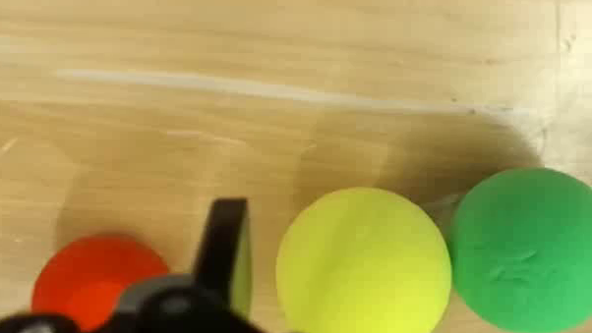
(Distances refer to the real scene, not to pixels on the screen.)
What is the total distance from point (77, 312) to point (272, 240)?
0.252 feet

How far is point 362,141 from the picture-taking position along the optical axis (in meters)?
0.267

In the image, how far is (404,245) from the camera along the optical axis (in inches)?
9.21

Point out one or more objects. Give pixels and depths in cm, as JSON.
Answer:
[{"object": "small red round", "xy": [96, 276], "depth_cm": 23.7}, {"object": "yellow ball", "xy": [365, 276], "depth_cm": 23.2}, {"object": "green ball", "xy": [536, 251], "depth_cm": 23.2}]

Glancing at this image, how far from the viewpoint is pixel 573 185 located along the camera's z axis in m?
0.247

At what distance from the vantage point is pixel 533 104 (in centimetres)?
26.9

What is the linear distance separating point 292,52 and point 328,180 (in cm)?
4.9

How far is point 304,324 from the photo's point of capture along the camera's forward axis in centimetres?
23.8

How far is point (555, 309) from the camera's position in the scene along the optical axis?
232 mm

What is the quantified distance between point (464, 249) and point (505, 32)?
0.081 metres

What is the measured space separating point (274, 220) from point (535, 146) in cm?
10.4

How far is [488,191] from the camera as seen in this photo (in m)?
0.248

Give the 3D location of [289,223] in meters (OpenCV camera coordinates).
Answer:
(-0.002, 0.022, 0.274)

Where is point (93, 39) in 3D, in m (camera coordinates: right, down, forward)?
(-0.067, -0.042, 0.249)

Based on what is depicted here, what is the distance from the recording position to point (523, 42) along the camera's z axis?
262 millimetres
